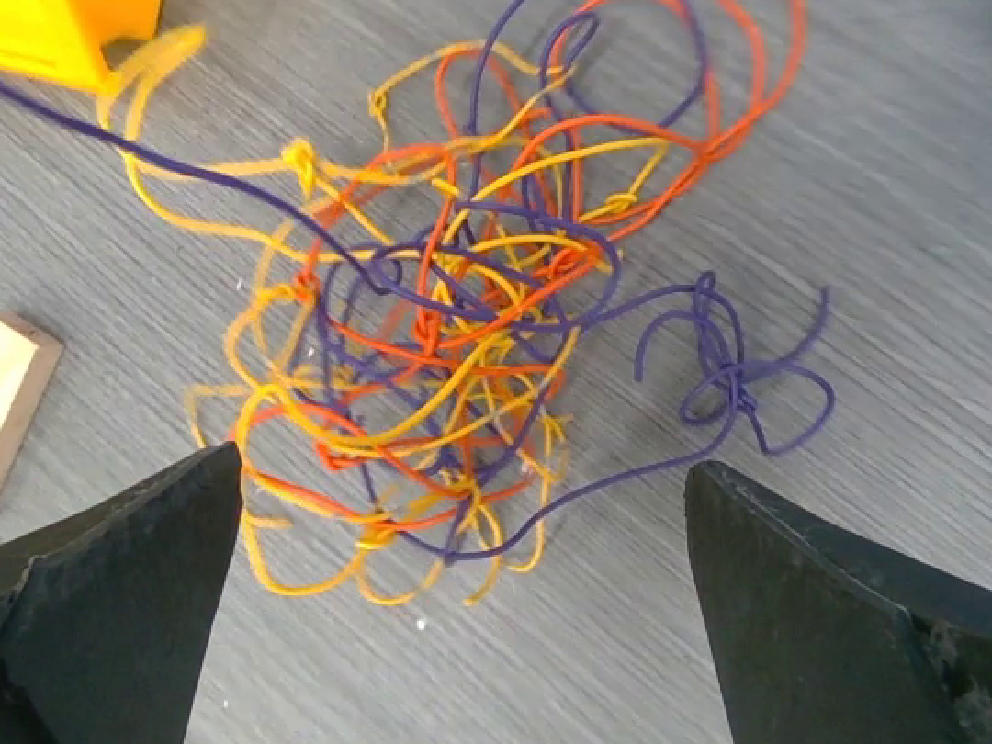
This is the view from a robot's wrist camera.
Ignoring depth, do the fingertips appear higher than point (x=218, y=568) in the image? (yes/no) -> Yes.
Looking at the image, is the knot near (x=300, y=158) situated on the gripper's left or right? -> Left.
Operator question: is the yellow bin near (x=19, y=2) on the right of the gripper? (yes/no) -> No.
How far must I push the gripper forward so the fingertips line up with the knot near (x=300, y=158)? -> ~14.0 centimetres.
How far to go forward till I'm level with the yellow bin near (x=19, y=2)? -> ~15.2 centimetres.
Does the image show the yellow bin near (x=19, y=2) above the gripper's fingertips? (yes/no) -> Yes.
